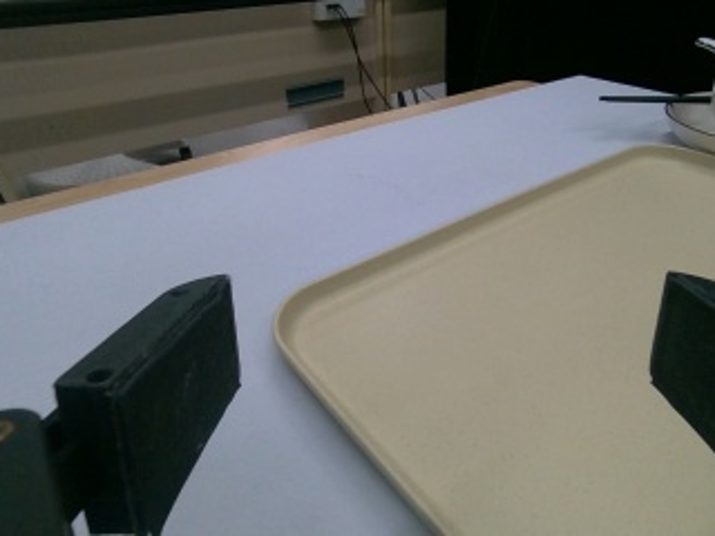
Query: Tell me the distance from the viewpoint to the tray at (541, 278).
Result: 26.8 cm.
Query: how far is it the spot at pixel (27, 141) to the tray at (541, 278)
Result: 137.5 cm.
Query: How far does the camera sit from the spot at pixel (77, 266)?
Result: 31.3 cm.
Query: What depth does the camera see the spot at pixel (550, 275) at?
Result: 26.9 cm.
Query: Is the spot at pixel (182, 436) less than 3.5 cm out from the lens?
Result: No.
Query: What distance separates the spot at pixel (52, 117) from the camera?
Result: 124.6 cm.
